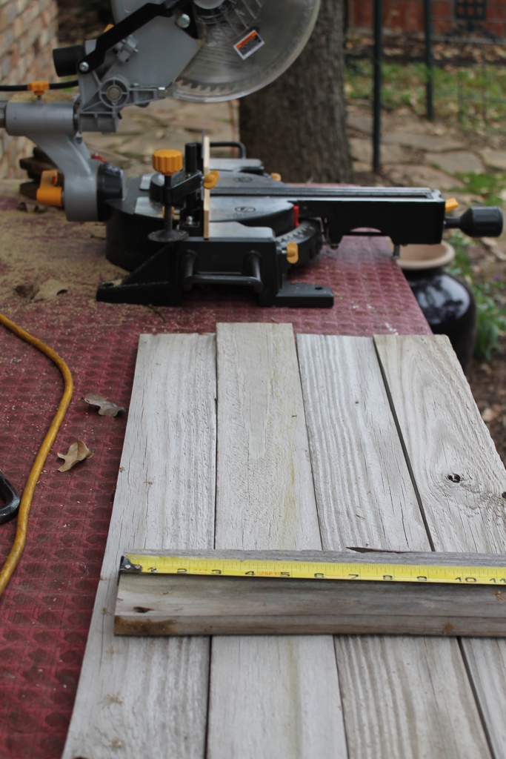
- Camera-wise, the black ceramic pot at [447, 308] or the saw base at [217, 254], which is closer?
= saw base
